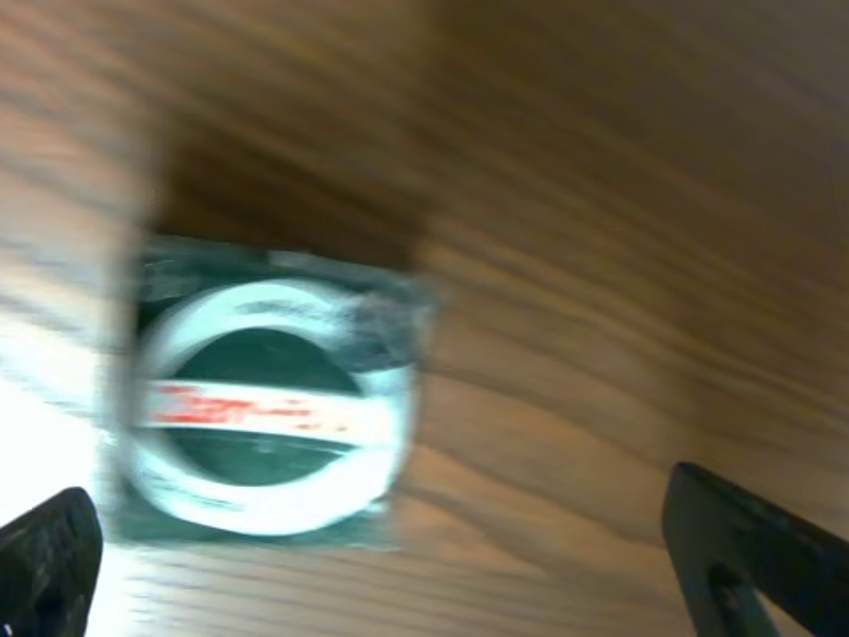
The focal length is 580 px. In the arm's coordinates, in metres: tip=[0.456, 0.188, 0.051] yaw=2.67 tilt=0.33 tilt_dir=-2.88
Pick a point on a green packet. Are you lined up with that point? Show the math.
Green packet: at (267, 388)
Spot straight below the gripper: (333, 453)
Error right in the picture ≈ -0.014 m
Error up in the picture ≈ 0.016 m
Picture right, in the arm's axes = (cos(yaw), sin(yaw)) = (cos(2.67), sin(2.67)) = (-0.891, 0.454)
Picture up, in the arm's axes = (-sin(yaw), cos(yaw)) = (-0.454, -0.891)
Move = error right · picture right + error up · picture up = -0.014 · (-0.891, 0.454) + 0.016 · (-0.454, -0.891) = (0.005, -0.021) m
Goal = tip + move = (0.456, 0.188) + (0.005, -0.021) = (0.461, 0.167) m
Distance to move = √(0.005² + (-0.021)²) = 0.022 m
Lined up (within 0.02 m)? 0.022 ≥ 0.02, so no
